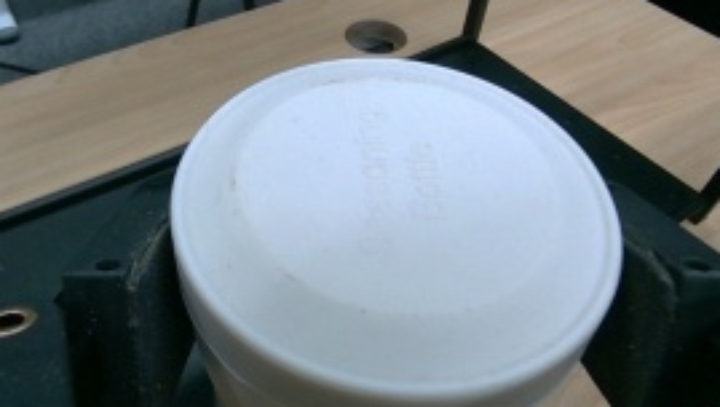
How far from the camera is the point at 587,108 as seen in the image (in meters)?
0.421

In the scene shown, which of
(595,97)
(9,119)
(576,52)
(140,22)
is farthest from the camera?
(140,22)

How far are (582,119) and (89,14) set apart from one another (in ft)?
5.207

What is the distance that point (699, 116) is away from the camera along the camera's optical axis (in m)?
0.424

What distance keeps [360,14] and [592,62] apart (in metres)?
0.189

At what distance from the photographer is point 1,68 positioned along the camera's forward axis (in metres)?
1.397

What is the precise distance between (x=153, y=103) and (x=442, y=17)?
251 mm

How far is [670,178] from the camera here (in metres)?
0.354

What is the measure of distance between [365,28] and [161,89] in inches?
6.78

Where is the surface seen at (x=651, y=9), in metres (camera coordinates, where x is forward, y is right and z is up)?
(0.527, 0.257, 0.172)

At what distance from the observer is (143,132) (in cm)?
36.8

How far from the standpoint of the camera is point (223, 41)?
1.464ft

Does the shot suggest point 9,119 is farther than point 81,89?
No

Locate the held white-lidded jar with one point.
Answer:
[392,247]

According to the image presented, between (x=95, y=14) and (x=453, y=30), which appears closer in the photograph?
(x=453, y=30)

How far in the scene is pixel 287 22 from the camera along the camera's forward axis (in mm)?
471

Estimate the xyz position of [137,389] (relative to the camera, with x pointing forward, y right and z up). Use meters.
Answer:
(0.073, -0.029, -0.024)

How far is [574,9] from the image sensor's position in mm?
517
